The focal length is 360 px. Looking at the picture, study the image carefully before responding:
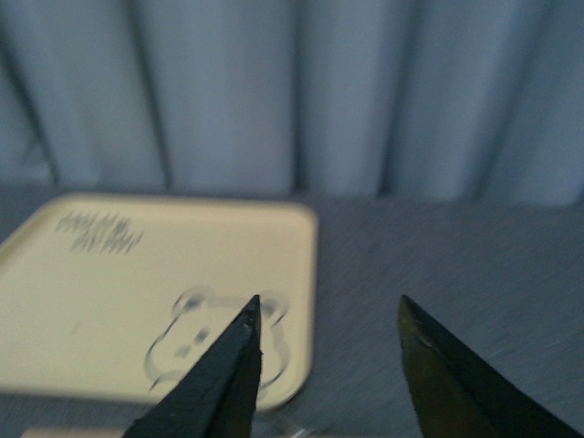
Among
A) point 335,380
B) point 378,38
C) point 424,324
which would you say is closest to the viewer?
point 424,324

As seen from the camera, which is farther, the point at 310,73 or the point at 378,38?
the point at 310,73

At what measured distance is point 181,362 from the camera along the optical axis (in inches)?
10.33

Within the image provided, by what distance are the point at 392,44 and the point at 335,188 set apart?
0.176 m

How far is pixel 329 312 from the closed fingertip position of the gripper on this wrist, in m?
0.212

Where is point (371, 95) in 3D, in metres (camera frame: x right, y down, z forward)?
(0.083, -0.134, 0.379)

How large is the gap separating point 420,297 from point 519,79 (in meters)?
0.267

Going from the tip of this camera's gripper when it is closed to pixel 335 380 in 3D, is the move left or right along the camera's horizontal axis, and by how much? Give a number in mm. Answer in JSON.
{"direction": "right", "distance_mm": 22}

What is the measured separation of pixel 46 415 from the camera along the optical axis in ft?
0.776

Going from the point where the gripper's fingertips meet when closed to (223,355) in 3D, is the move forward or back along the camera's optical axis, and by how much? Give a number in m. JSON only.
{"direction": "back", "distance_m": 0.025}

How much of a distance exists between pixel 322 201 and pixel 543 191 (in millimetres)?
277

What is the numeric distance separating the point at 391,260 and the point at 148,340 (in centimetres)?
22.7

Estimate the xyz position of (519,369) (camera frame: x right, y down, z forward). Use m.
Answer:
(0.166, 0.106, 0.262)

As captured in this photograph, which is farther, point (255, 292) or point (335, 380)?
point (255, 292)

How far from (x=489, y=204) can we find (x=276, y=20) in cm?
31.1

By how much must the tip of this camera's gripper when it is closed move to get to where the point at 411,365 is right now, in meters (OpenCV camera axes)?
(0.022, 0.012, -0.011)

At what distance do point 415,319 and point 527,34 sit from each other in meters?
0.395

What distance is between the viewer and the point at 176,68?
1.216 ft

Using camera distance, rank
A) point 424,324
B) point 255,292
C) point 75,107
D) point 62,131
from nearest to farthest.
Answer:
point 424,324 → point 255,292 → point 75,107 → point 62,131

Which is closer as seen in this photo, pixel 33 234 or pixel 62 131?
pixel 33 234

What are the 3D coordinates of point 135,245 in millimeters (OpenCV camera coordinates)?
(-160, 23, 370)

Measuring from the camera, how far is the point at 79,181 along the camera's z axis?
0.463m

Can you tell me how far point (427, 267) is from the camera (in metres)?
0.345

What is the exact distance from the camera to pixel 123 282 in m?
0.329

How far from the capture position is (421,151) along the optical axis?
446 millimetres

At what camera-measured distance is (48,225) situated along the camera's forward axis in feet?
1.303

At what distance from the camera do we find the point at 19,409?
0.794 feet
